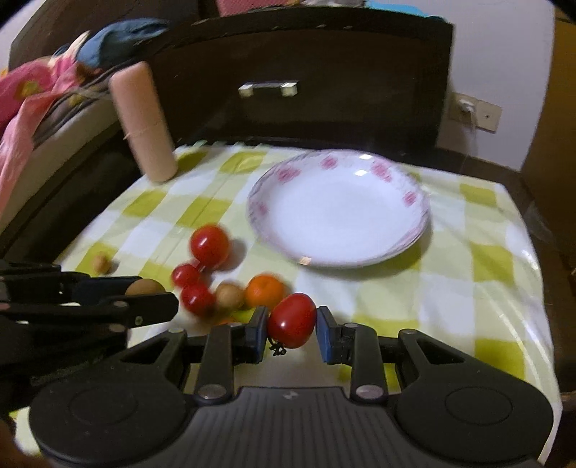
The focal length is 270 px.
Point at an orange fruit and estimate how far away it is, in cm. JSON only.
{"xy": [265, 290], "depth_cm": 21.2}
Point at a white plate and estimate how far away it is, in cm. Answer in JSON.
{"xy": [338, 212], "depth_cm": 28.5}
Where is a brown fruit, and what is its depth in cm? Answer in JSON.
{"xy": [229, 296], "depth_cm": 21.2}
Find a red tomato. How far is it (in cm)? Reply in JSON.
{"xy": [292, 319], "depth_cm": 12.9}
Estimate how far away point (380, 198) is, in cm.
28.9
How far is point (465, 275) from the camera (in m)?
0.216
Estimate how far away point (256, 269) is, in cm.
25.3
